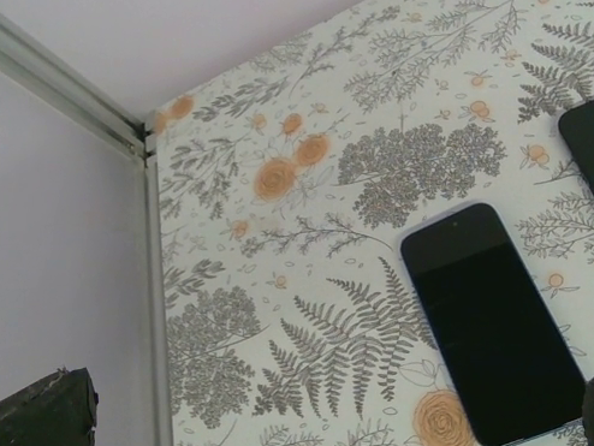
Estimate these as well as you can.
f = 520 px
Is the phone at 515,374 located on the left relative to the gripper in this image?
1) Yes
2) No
2)
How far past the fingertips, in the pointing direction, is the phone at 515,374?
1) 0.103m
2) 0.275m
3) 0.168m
3)
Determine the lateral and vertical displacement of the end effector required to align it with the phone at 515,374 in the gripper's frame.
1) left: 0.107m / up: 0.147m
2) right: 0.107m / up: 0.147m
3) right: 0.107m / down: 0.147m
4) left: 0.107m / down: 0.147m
3)
